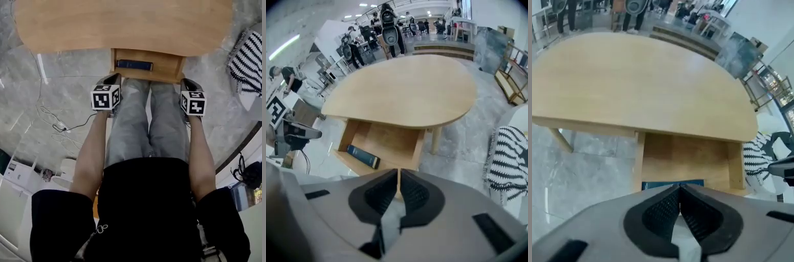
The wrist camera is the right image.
Prompt: What's the camera depth reading for point column 715, row 51?
Response: 175.5 cm

Prompt: Looking at this photo, what's the depth of point column 658, row 84?
Response: 23.5 cm

Prompt: distance camera the drawer near column 686, row 160
Response: 28.2 cm

Prompt: How far away does point column 690, row 65 sit from the point where this was shot?
Response: 33.7 cm

Prompt: hey which is further back, point column 691, row 67 or point column 633, row 67
Response: point column 691, row 67

Prompt: How far away does point column 723, row 105 sit from the point where this was shot?
Response: 27.4 cm

Prompt: distance camera point column 685, row 158
Response: 28.5 cm

